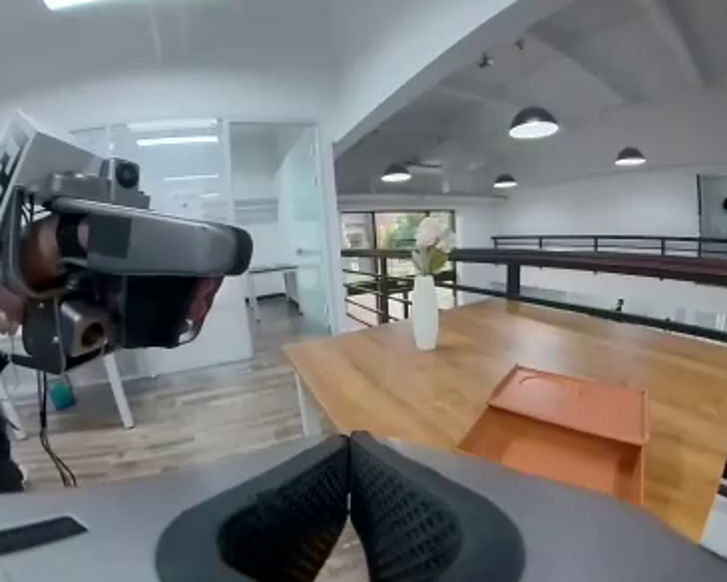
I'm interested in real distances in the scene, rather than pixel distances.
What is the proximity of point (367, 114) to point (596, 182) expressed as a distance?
20.869ft

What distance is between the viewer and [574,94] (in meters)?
4.394

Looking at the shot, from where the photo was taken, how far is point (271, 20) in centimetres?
262.4

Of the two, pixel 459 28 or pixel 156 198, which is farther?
pixel 156 198

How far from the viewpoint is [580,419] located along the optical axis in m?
0.415

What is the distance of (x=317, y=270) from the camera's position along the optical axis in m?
3.707

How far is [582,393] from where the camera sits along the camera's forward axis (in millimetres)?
466

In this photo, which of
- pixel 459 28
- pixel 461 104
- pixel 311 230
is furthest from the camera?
pixel 461 104

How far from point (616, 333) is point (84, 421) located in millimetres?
3342

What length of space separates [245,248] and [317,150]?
11.352ft

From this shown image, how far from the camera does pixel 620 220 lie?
18.284 feet

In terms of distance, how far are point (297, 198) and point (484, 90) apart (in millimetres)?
3976

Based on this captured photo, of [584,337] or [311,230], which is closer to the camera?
[584,337]

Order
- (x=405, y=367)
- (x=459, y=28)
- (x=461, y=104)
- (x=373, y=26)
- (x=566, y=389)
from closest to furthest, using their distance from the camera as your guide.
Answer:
(x=566, y=389), (x=405, y=367), (x=459, y=28), (x=373, y=26), (x=461, y=104)

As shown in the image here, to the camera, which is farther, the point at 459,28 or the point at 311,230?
the point at 311,230

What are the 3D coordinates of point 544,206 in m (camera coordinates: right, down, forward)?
(4.754, -2.186, 7.106)

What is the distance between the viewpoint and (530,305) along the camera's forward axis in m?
1.251

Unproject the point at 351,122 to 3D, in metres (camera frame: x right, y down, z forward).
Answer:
(-0.111, -1.733, 2.848)

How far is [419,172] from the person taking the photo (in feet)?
20.447

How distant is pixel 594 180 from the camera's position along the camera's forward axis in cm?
584.5

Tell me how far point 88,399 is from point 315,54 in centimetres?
440.2

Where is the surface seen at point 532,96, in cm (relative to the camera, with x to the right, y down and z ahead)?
(322.5, -362.6, 468.8)

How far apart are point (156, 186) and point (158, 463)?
249.9 centimetres
